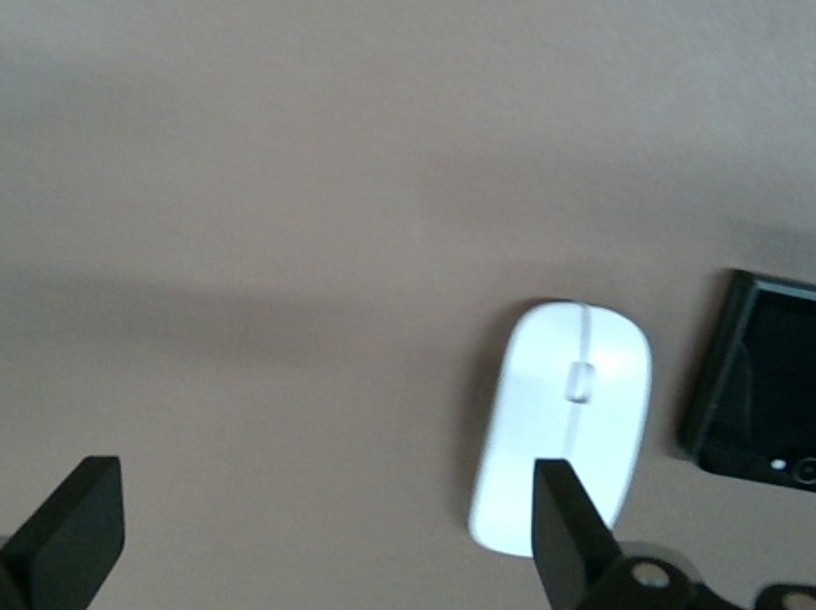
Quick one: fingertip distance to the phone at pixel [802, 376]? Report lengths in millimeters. Distance is 215 mm.
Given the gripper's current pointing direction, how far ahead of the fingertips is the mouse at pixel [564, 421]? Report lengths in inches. 4.0 in along the approach axis.
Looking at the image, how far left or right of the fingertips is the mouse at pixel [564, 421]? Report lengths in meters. Should be 0.084 m to the right.
